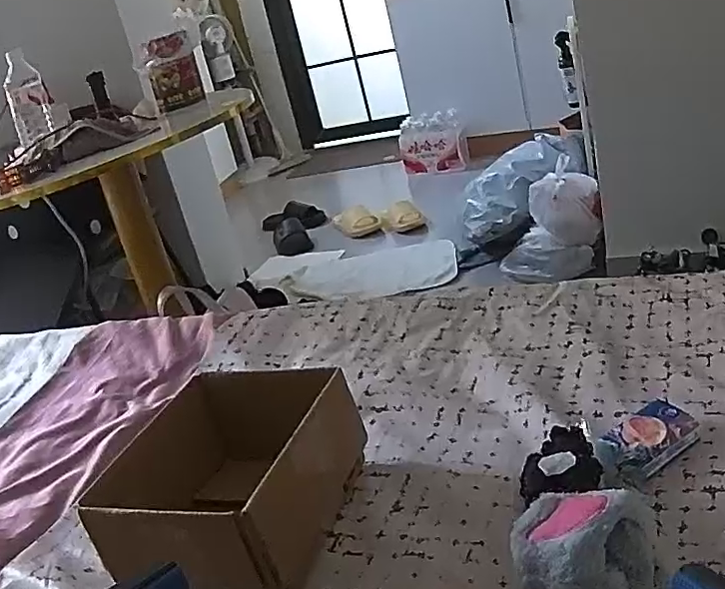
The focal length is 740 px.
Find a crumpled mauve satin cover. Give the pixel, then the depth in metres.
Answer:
[44,438], 0.873 metres

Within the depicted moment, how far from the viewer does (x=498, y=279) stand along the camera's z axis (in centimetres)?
194.6

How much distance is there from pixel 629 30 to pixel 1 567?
1552mm

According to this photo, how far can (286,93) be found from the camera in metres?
3.582

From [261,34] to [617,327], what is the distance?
3.108m

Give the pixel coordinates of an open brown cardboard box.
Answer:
[231,487]

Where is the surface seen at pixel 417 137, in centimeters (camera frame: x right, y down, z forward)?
(20.7, -61.2, 285.4)

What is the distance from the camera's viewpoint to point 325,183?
3.157 meters

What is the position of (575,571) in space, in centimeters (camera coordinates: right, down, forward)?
(12.3, 16.0, 40.1)

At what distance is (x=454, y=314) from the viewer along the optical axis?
0.871 meters

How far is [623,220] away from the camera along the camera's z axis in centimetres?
174.3

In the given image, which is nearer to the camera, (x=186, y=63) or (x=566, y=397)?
(x=566, y=397)

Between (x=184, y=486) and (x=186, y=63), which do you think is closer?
(x=184, y=486)

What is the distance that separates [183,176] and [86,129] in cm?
94.3

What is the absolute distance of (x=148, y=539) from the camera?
496 mm

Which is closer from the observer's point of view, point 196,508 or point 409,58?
point 196,508

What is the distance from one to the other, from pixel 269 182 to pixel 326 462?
2.881 meters

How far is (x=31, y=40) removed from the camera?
6.260 feet

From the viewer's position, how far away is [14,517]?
27.69 inches
